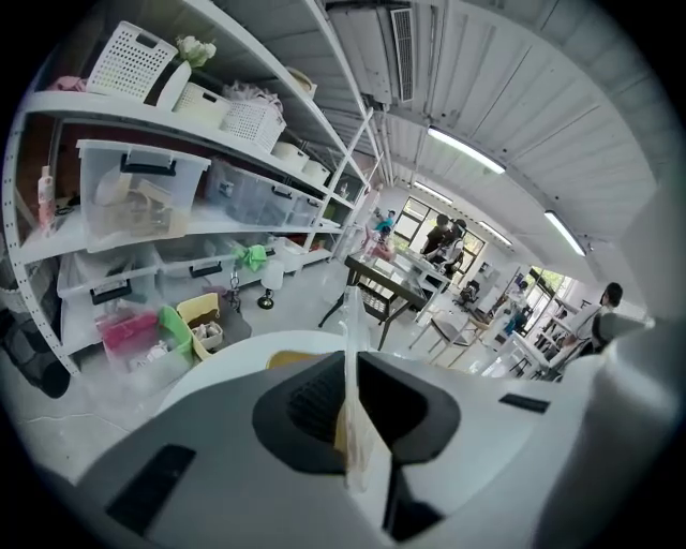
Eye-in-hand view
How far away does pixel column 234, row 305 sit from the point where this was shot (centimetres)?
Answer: 88.4 cm.
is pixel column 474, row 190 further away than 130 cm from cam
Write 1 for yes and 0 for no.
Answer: 1
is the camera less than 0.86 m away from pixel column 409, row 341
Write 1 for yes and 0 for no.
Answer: 0
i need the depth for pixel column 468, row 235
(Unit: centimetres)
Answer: Close to 456.9 cm.
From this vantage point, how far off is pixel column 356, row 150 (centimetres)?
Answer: Maybe 212.6 cm.
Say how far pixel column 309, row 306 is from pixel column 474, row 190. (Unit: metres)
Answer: About 4.405 m, straight-line.
